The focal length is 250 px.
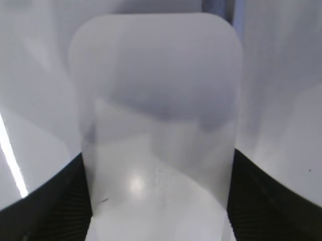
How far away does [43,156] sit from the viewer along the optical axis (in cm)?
14.7

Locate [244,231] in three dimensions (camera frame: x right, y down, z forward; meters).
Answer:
(0.031, 0.045, 0.094)

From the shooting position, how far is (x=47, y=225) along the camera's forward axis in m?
0.06

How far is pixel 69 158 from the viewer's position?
0.15 m

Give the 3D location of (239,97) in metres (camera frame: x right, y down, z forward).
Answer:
(0.044, -0.008, 0.139)

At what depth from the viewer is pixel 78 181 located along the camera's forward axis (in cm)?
8.9

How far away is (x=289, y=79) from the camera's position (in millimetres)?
136

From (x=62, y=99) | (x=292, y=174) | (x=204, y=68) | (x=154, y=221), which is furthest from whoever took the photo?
(x=292, y=174)

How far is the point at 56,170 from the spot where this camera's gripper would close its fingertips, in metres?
0.07

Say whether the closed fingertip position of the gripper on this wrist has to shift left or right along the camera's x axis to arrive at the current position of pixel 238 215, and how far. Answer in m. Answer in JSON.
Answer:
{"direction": "right", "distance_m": 0.032}

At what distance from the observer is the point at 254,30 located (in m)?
0.12

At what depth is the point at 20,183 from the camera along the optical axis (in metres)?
0.15

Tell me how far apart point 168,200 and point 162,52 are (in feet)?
0.20

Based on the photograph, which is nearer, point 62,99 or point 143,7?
point 143,7

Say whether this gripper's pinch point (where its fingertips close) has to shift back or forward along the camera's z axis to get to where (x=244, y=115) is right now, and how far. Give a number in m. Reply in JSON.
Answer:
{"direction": "forward", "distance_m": 0.023}

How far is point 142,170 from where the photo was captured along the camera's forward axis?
0.10 meters

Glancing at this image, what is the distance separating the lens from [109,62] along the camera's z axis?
86 millimetres

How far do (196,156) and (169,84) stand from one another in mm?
32

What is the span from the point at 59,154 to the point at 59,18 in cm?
7.6

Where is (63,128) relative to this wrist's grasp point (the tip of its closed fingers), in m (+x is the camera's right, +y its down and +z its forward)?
(-0.054, -0.016, 0.018)

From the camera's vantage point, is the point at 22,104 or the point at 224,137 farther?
the point at 22,104

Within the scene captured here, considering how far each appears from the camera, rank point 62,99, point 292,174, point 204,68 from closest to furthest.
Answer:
point 204,68 < point 62,99 < point 292,174

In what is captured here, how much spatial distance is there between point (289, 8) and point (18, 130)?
0.509 feet

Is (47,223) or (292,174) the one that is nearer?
(47,223)

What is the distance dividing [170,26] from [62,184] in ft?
0.21

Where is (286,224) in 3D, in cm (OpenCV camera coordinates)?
(3.2, 3.0, 6.5)
